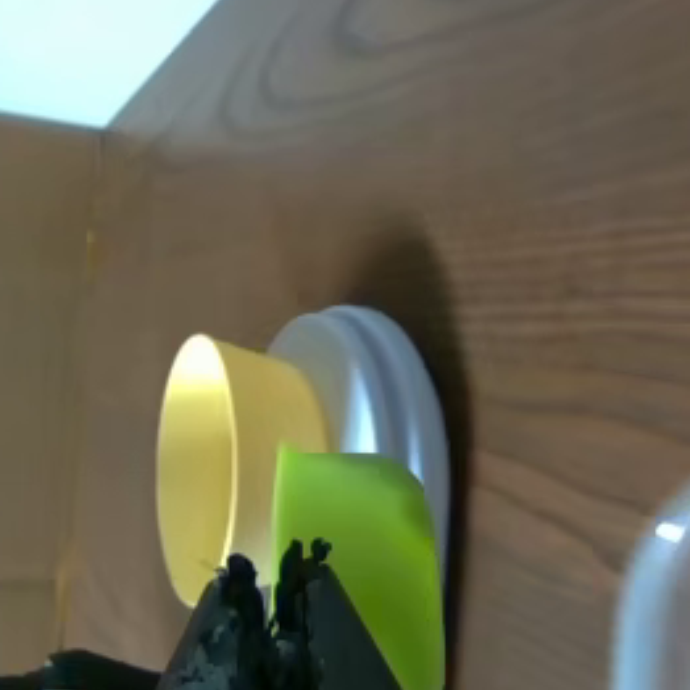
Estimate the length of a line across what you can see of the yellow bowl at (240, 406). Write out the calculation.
Actual size ≈ 11.6 cm
Edges: (186, 601), (264, 357)
Size in pixels = √((264 − 186)² + (601 − 357)²) = 256 px
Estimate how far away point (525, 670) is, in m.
0.290
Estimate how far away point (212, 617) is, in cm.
8.6
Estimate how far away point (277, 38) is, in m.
0.559
